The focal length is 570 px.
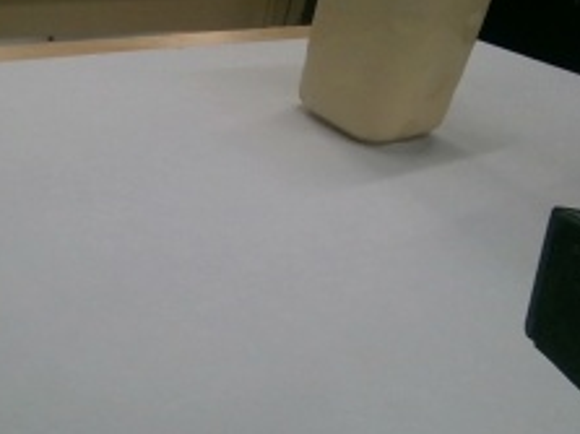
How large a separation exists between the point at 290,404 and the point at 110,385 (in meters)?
0.061

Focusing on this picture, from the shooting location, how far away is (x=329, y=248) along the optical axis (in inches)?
10.94

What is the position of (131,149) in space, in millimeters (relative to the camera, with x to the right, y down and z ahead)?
(-93, -40, 320)

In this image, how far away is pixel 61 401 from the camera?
6.77 inches

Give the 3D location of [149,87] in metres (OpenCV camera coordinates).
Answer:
(-0.104, -0.096, 0.405)

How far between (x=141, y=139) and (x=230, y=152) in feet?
0.178

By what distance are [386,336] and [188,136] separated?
18.1 cm

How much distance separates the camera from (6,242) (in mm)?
227

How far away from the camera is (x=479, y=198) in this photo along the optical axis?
1.168 feet

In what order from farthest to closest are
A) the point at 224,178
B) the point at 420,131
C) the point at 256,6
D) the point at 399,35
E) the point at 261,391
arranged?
1. the point at 256,6
2. the point at 420,131
3. the point at 399,35
4. the point at 224,178
5. the point at 261,391

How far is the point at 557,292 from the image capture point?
0.097 meters

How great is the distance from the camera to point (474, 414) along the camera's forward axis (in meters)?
0.210

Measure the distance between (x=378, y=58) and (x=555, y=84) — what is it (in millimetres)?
311

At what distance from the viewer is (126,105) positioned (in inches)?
14.56

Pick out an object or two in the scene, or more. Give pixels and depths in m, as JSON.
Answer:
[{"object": "cup", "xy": [396, 35], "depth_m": 0.347}]

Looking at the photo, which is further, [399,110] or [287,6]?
[287,6]

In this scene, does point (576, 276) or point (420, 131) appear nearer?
point (576, 276)

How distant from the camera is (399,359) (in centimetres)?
22.5
